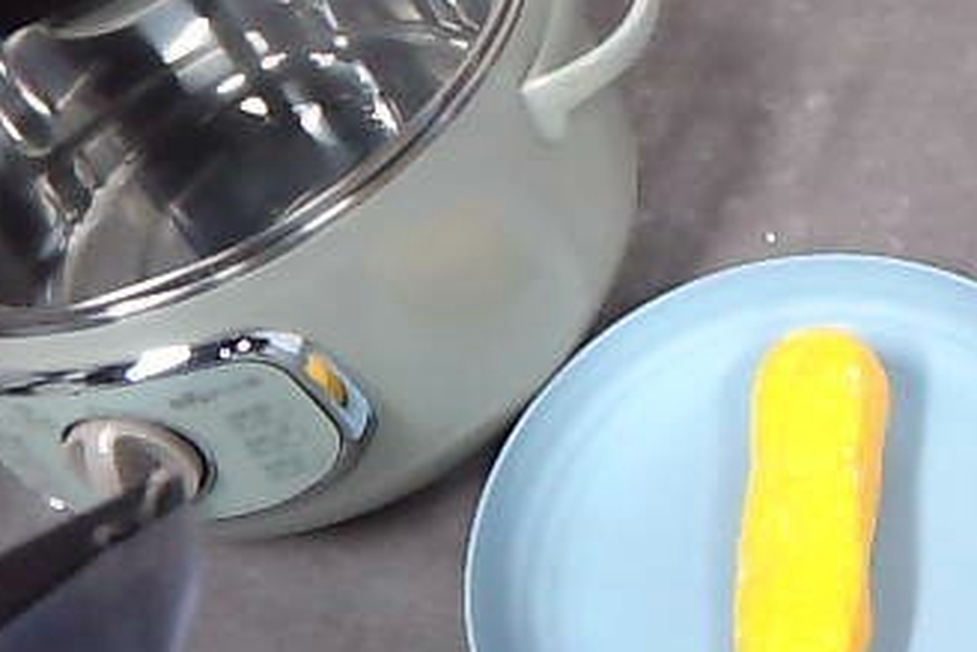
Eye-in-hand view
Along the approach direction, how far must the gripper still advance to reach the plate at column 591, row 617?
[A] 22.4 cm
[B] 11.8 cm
[A]
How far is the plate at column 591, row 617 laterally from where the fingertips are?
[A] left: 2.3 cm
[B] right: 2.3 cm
[A]
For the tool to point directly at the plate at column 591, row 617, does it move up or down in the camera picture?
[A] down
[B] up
[A]
